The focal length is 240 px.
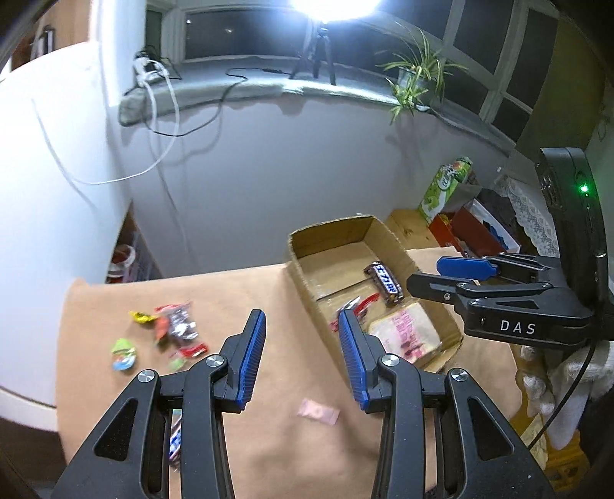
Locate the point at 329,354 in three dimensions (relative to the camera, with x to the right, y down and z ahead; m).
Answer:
(0.036, 0.132, 0.295)

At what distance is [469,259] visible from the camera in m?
0.168

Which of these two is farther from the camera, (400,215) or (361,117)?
(400,215)

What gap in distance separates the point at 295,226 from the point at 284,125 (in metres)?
0.398

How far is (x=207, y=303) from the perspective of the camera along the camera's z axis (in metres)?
0.311

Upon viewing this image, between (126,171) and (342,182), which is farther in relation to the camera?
(342,182)

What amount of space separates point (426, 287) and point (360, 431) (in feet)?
0.707

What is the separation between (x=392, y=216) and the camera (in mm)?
935

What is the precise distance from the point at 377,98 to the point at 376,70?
20.0 cm

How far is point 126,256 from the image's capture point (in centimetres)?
59.9

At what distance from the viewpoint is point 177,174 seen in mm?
587

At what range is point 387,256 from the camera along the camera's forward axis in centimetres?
38.0

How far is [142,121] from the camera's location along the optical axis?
0.417 m

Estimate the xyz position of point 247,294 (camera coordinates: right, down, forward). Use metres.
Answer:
(-0.080, 0.057, 0.332)

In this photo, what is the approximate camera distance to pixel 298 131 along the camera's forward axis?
1.916 feet

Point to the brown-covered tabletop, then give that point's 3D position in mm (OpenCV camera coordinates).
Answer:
(268, 291), at (-50, 53, 341)

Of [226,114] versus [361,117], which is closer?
[226,114]

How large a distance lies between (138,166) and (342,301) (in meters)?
0.643
